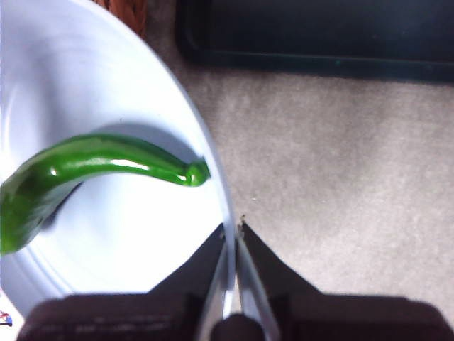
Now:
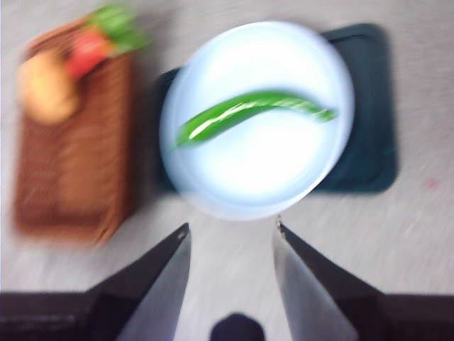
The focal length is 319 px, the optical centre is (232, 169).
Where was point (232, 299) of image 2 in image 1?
[278, 225]
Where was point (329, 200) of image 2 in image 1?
out of view
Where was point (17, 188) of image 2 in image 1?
out of view
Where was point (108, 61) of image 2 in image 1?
out of view
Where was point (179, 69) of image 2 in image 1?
out of view
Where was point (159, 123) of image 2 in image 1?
out of view
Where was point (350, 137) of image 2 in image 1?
out of view
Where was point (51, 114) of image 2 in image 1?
out of view
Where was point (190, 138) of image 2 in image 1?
out of view
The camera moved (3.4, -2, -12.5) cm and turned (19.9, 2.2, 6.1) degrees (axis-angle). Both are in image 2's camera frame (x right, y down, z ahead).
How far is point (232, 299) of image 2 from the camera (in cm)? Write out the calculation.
Same point in image 1: (278, 225)
Lens distortion: small
Corrected for the turn = (278, 225) rotated by (-19.9, -2.2, -6.1) degrees = (284, 346)
Disparity in x = 284 - 232 = 52 px
Pixels from centre = 284 - 232 = 52 px
Depth = (focal length × move right - pixels from centre × move ahead) / disparity = (319 × 3.4 - 52 × (-12.5)) / 52 = (1084.6 - (-650)) / 52 = 1734.6 / 52 = 33.4 cm
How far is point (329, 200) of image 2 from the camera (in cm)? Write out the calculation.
Same point in image 1: out of view, so can't triangulate
Depth ≈ 30.6 cm
